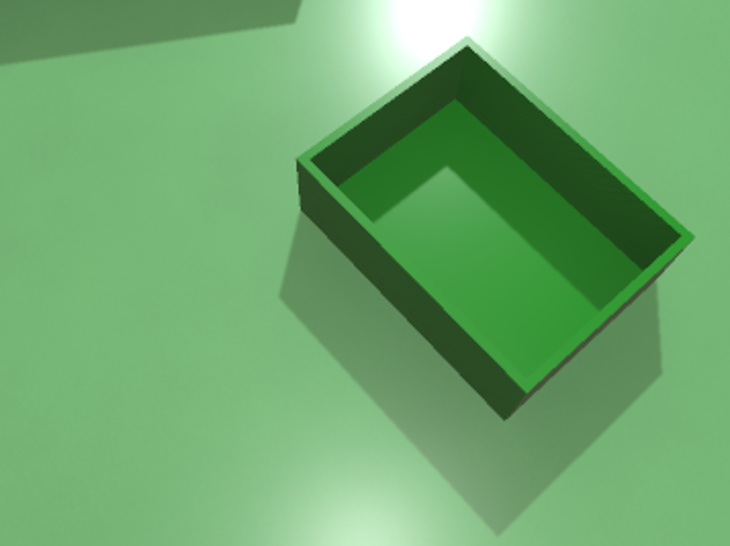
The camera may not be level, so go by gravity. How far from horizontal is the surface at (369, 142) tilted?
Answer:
around 90 degrees
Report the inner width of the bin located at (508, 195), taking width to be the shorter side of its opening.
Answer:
around 5.0 cm
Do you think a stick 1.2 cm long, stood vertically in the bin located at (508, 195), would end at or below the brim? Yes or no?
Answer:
yes
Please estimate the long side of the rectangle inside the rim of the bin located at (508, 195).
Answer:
around 6.8 cm
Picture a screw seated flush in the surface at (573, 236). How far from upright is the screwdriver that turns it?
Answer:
around 0 degrees
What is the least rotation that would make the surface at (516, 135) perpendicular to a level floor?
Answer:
around 1 degree
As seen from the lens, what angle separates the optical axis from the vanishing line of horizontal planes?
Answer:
around 66 degrees
